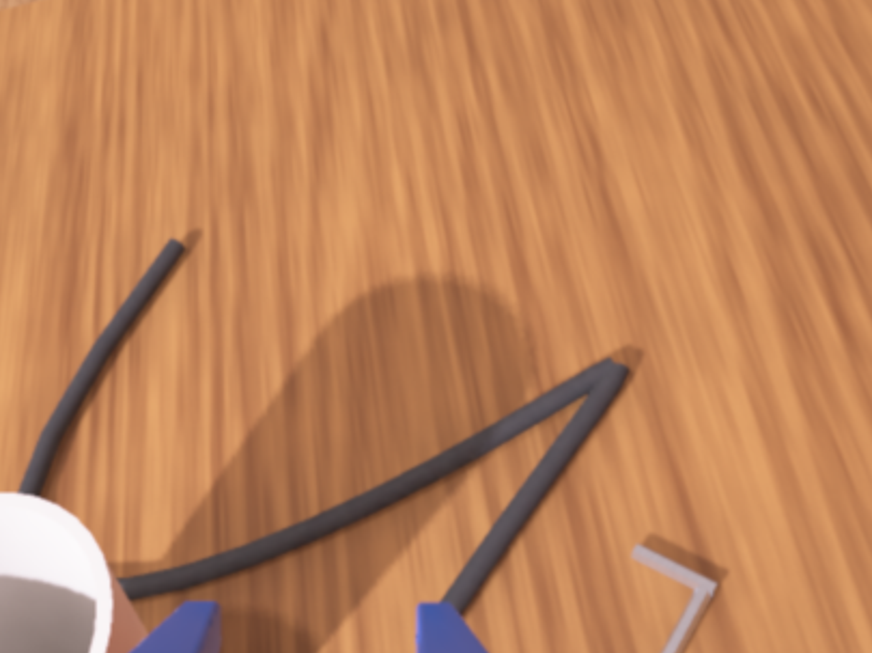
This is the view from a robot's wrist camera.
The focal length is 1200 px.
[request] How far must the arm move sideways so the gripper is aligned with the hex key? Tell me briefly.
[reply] Approximately 8.3 centimeters to the right.
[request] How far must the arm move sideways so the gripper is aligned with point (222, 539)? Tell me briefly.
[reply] Approximately 3.9 centimeters to the left.
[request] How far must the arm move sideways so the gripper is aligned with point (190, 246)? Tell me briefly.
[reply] Approximately 6.1 centimeters to the left.
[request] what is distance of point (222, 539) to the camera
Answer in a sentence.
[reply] Point (222, 539) sits about 33.9 centimeters away.
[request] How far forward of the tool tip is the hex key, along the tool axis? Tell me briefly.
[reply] 13.0 centimeters forward.
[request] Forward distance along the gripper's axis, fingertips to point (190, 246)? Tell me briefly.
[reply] Estimated 25.7 centimeters.
